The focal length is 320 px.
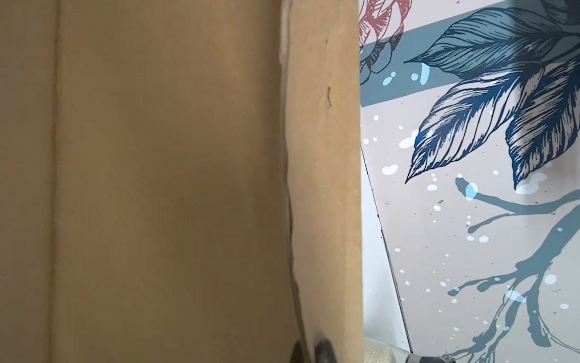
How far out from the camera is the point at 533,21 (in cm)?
36.6

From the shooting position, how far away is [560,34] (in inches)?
14.11

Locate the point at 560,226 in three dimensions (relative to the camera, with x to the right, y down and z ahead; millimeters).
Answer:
(407, 63, 449)

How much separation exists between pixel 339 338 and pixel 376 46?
0.46m

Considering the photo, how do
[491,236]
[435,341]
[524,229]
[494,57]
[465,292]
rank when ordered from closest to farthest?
[494,57], [524,229], [491,236], [465,292], [435,341]

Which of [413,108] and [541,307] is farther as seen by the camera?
[541,307]

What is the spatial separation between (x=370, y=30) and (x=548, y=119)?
10.64 inches

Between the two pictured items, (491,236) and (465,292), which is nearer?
(491,236)

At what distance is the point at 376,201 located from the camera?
0.58 m

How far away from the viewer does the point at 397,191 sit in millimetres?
558

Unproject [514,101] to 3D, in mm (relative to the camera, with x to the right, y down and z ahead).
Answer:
(310, -103, 414)

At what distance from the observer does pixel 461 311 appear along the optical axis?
1.971 feet

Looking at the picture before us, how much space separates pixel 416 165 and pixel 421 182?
2.9 centimetres

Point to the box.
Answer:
[155, 189]

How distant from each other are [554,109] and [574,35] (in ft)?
0.28

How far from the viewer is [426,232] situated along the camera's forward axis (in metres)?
0.57

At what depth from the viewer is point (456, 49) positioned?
42.2cm

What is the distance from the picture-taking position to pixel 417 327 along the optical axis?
0.67 m
